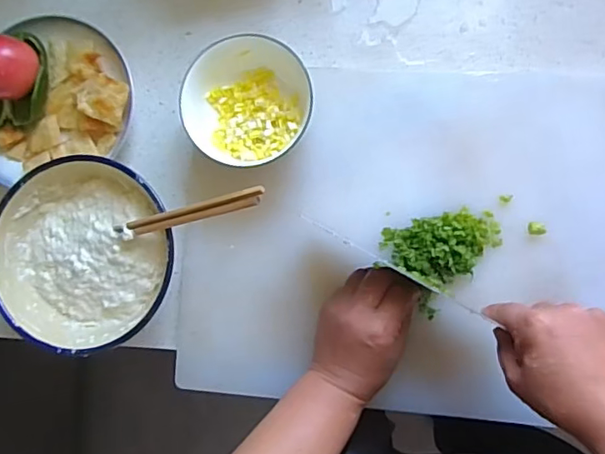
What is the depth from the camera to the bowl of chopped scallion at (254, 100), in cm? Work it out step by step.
Opposite edges: (179, 100), (313, 100)
Real span across the view ~ 12.6 cm
Span in pixels = 313 - 179 = 134 px
Focal length ~ 550 px
Distance from the camera = focal length * real span / span in pixels = 550 * 12.6 / 134 = 51.7 cm
